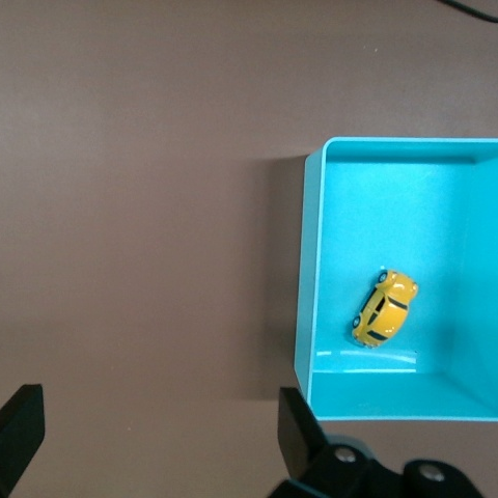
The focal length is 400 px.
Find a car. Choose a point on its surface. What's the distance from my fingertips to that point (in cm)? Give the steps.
Where the fingertips would meet: pixel (164, 396), depth ≈ 16.4 cm
Car: pixel (383, 313), depth ≈ 51.6 cm
Ahead = object depth - fingertip depth = 51.6 - 16.4 = 35.2 cm
Right of the fingertips ≈ 25.9 cm
Down from the fingertips ≈ 2.2 cm
Straight-line distance = sqrt(ahead^2 + right^2 + down^2) = sqrt(35.2^2 + 25.9^2 + 2.2^2) = 43.8 cm
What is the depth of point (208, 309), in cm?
55.2
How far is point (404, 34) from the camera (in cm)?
49.2
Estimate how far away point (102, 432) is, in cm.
58.4
